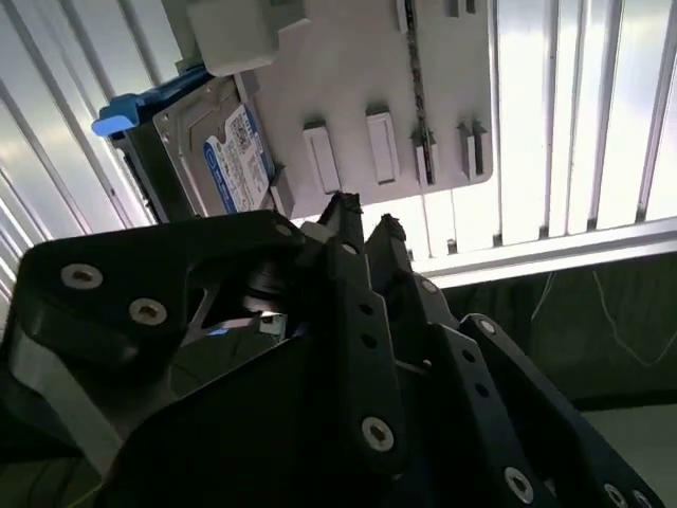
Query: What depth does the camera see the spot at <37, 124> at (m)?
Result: 0.327 m.
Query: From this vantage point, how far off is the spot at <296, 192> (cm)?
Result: 34.3 cm.
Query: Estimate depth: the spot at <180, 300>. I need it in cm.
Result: 7.5 cm.
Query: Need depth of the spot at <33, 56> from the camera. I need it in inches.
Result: 11.8 in.
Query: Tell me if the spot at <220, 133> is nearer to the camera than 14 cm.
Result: No.
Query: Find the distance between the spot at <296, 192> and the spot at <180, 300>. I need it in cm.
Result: 27.4 cm.
